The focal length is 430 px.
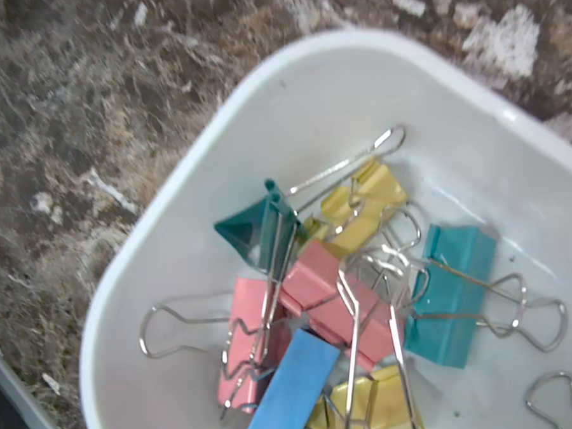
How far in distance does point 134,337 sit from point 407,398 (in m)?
0.106

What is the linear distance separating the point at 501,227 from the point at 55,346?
242 millimetres

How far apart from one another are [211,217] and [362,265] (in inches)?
2.54

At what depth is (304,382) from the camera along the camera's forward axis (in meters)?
0.161

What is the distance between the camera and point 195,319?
191 millimetres

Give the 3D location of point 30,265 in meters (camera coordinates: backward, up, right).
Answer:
(-0.279, -0.030, -0.144)

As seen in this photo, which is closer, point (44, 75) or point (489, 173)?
point (489, 173)

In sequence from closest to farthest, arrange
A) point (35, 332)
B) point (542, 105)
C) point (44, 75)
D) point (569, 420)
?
point (569, 420) < point (542, 105) < point (35, 332) < point (44, 75)

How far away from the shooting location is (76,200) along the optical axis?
0.275m

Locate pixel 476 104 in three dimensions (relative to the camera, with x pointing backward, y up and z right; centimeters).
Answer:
(-12.0, 2.9, 5.5)

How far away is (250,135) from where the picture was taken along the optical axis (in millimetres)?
164

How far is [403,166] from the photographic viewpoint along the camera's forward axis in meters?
0.187

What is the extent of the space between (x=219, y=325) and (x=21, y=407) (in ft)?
0.444

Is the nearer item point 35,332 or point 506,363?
point 506,363

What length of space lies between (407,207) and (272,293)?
0.221 feet

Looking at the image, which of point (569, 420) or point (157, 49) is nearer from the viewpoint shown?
point (569, 420)

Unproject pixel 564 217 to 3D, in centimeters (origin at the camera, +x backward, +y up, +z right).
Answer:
(-12.6, 0.0, 9.0)

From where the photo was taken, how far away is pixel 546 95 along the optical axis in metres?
0.173

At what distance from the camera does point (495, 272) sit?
6.36 inches

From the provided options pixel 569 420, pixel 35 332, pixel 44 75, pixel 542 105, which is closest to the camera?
pixel 569 420

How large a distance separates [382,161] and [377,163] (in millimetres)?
17

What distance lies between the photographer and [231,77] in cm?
24.8

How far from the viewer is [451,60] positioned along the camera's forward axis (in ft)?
0.643
